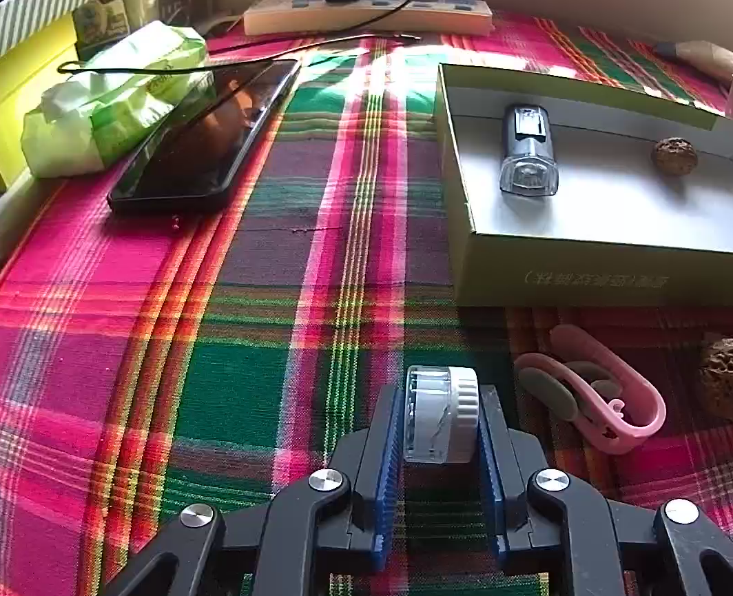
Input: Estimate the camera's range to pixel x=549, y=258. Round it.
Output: About 0.13 m.
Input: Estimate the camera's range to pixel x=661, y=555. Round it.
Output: About 0.05 m.
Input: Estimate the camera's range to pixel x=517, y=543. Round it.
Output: About 0.06 m.
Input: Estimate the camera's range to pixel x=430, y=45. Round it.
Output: About 0.32 m.
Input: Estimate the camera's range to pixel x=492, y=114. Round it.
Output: About 0.23 m.
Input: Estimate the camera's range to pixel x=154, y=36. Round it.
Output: About 0.24 m.
